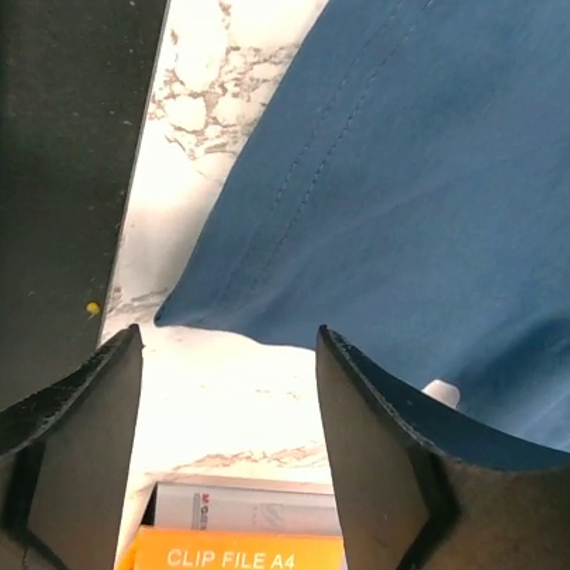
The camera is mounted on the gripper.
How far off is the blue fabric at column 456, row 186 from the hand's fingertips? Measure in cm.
7.3 cm
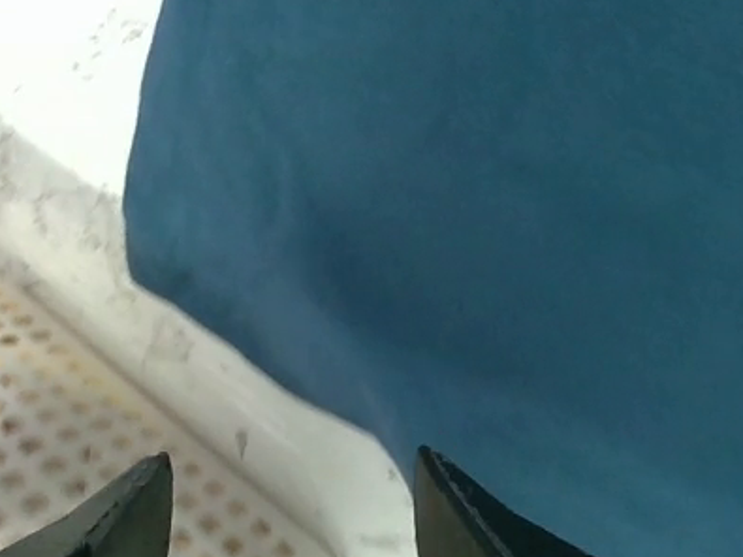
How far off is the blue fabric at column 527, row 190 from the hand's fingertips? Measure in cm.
7.9 cm
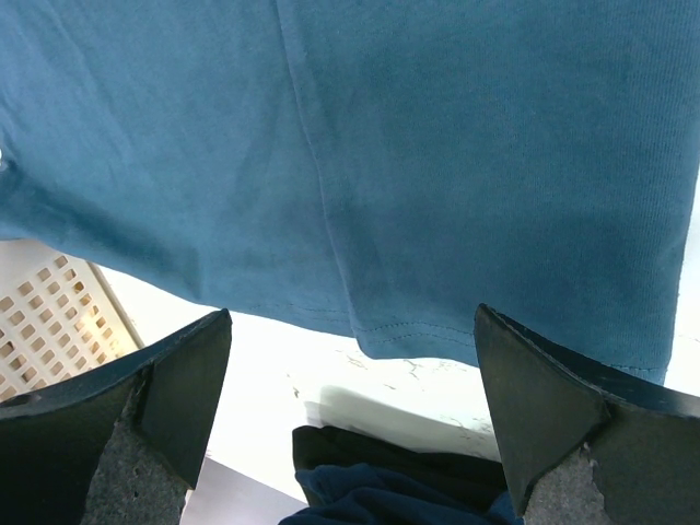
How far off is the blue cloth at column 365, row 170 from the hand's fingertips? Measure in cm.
5.4 cm
